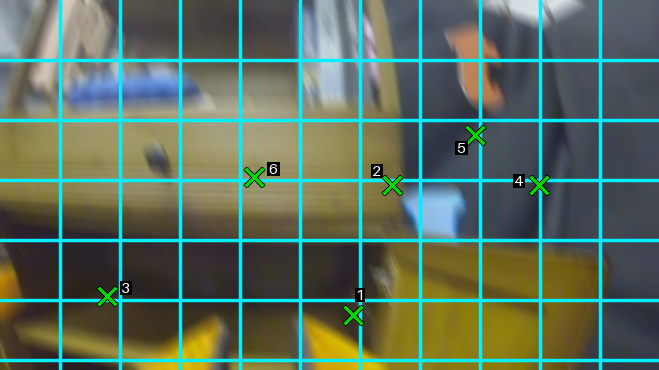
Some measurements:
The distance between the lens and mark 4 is 82.5 centimetres.
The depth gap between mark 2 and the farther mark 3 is 12.2 centimetres.
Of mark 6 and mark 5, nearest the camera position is mark 6.
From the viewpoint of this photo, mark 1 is 48.8 centimetres away.
